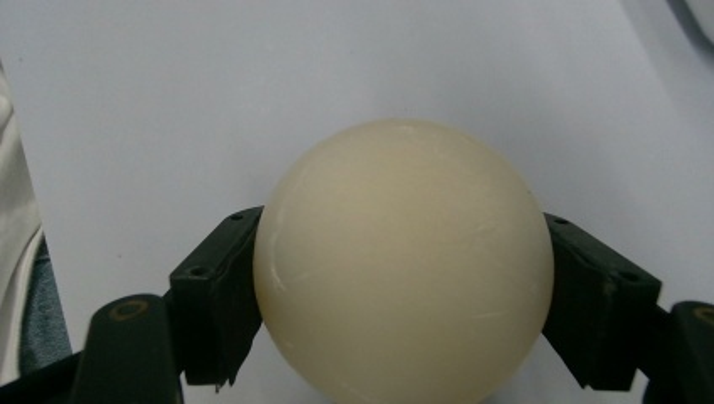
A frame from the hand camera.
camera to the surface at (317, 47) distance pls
About 5.2 in
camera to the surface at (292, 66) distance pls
About 5.2 in
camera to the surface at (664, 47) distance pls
About 5.2 in
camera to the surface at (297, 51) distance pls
About 5.2 in
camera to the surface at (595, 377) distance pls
About 2.7 in
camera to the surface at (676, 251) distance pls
About 4.8 in
